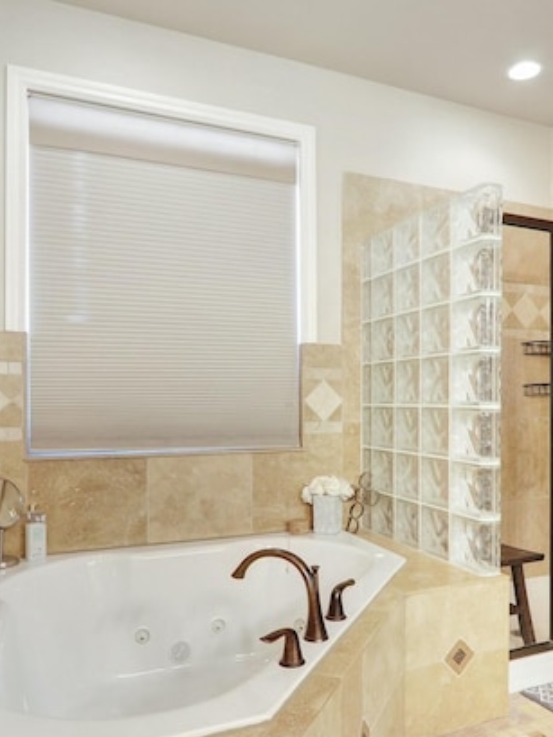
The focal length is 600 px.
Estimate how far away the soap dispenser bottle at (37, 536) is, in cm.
230.3
